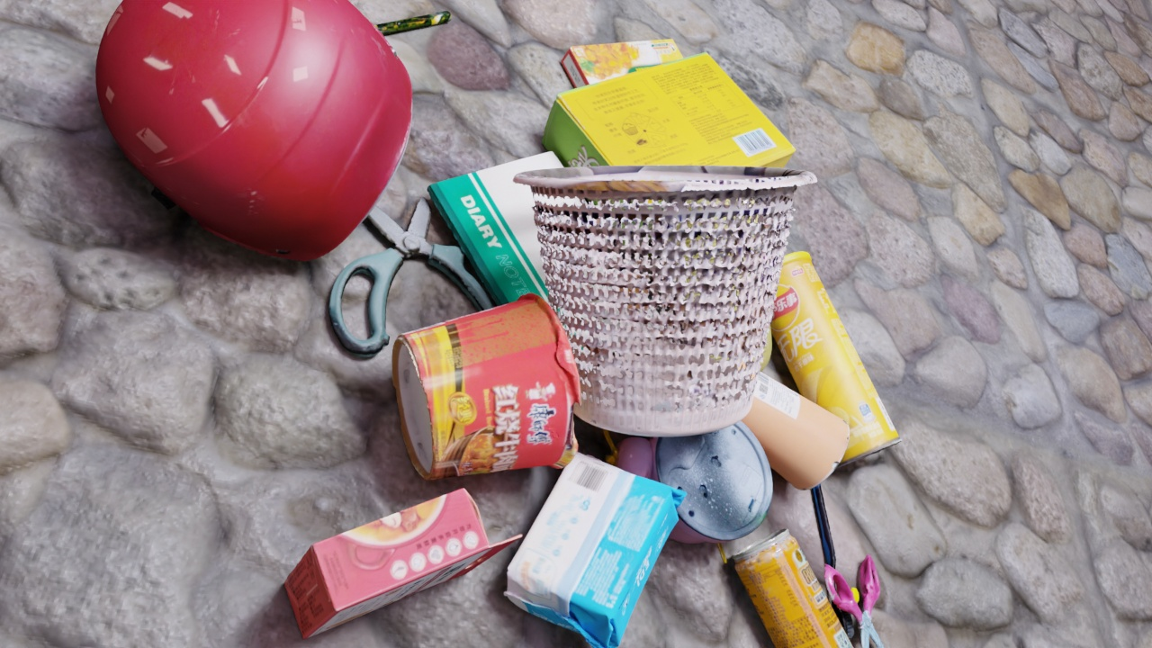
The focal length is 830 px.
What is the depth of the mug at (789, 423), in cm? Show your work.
Edges: (748, 412), (837, 465)
Real span across the view ≈ 9.6 cm
Span in the image = √((837 - 748)² + (465 - 412)²) = 104 px
Depth = focal length · real span / span in the image = 830 · 9.6 / 104 = 76.6 cm
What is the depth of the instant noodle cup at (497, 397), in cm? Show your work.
Edges: (393, 384), (579, 384)
Real span across the view ≈ 14.0 cm
Span in the image = 579 - 393 = 186 px
Depth = focal length · real span / span in the image = 830 · 14.0 / 186 = 62.5 cm
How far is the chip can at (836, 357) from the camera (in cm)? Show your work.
Edges: (784, 257), (880, 451)
Real span across the view ≈ 21.9 cm
Span in the image = √((880 - 784)² + (451 - 257)²) = 216 px
Depth = focal length · real span / span in the image = 830 · 21.9 / 216 = 84.2 cm
